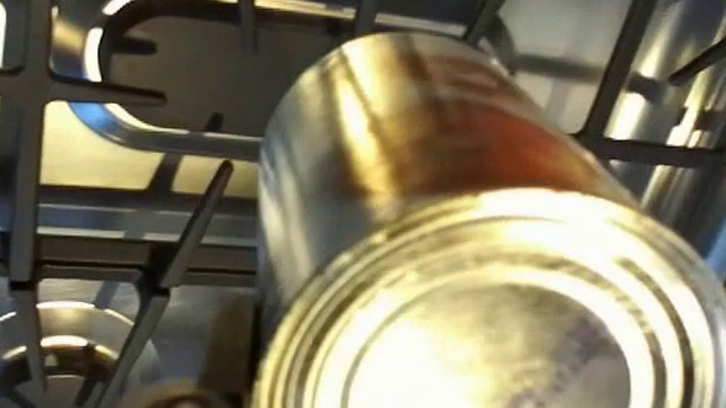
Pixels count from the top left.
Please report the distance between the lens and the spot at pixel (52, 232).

48.3 centimeters.

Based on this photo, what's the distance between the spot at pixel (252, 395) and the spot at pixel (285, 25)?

37.0 centimeters.

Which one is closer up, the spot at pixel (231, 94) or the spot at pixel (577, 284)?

The spot at pixel (577, 284).

